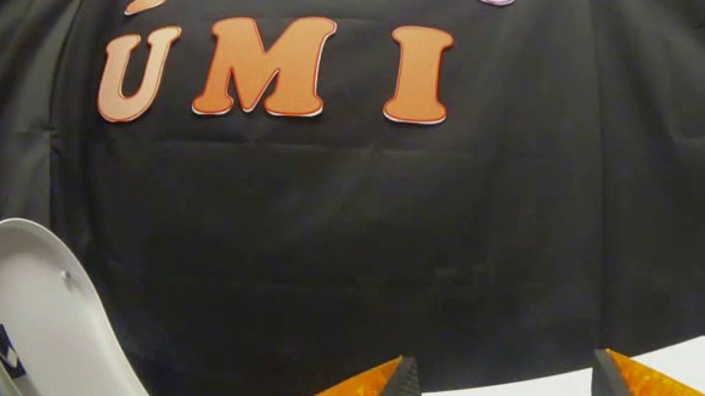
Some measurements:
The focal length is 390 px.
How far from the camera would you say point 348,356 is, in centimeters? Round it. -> That's 108 cm.
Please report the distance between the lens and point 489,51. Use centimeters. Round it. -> Around 107 cm.
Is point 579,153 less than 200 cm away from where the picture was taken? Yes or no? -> Yes.
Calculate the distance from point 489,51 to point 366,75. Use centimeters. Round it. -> roughly 39 cm
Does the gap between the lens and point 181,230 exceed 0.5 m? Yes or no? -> Yes.
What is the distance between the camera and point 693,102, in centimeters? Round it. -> About 74 cm from the camera.
